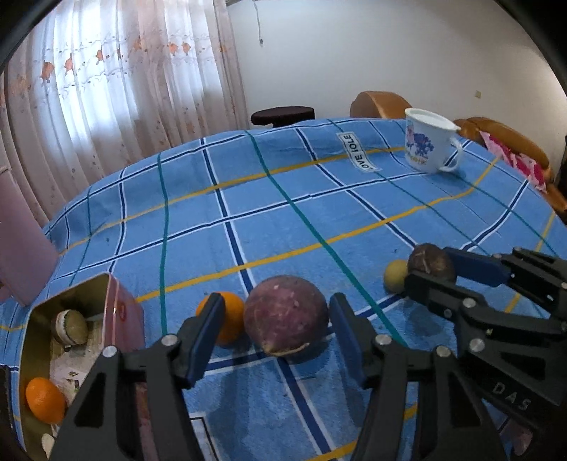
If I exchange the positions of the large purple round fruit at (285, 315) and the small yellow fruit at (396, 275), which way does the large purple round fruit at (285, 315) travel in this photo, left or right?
right
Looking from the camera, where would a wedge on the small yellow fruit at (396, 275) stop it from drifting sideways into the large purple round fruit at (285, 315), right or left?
left
